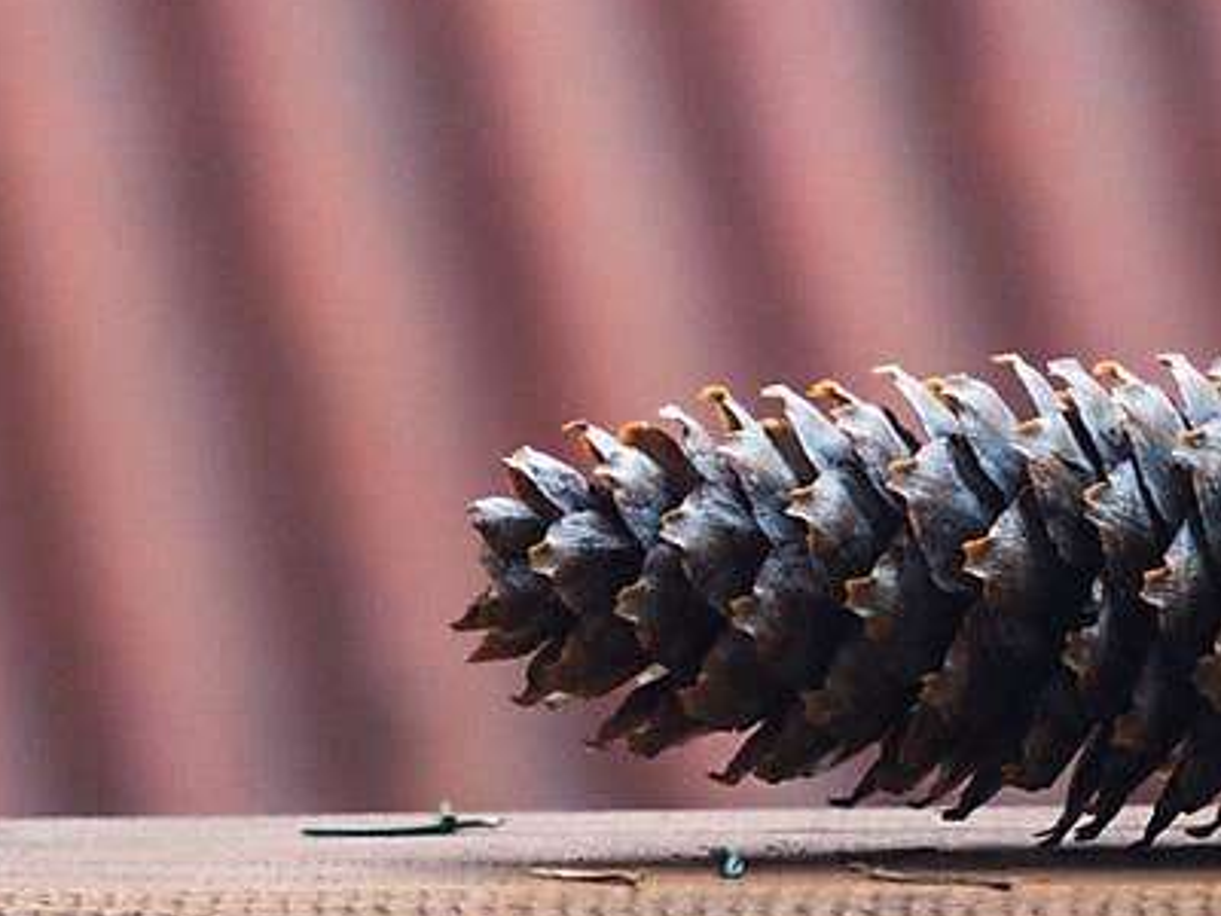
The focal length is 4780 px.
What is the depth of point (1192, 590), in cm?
34.8
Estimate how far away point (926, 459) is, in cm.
35.3
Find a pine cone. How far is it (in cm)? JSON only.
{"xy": [1124, 584], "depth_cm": 35.0}
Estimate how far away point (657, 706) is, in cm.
35.6
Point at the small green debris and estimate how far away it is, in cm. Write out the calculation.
Location: (416, 828)
Opposite edges: (303, 832), (508, 819)
Span in pixels = sqrt((508 - 303)^2 + (832 - 819)^2) = 205 px
Actual span ≈ 1.7 cm
Distance from the camera = focal length * actual span / span in pixels = 4780 * 1.7 / 205 = 39.6 cm
